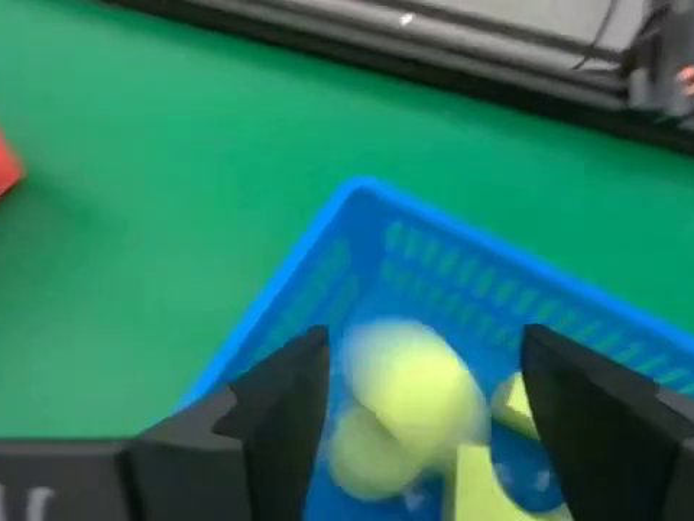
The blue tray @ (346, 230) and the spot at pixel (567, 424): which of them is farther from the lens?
The blue tray @ (346, 230).
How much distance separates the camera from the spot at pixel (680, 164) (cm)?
21.3 cm.
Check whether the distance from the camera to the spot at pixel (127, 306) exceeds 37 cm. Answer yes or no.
No.
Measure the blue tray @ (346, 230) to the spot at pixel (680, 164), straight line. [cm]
17.6 cm.
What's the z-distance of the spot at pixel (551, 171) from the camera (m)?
0.214 m.
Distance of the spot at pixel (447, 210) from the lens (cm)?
20.7 cm.
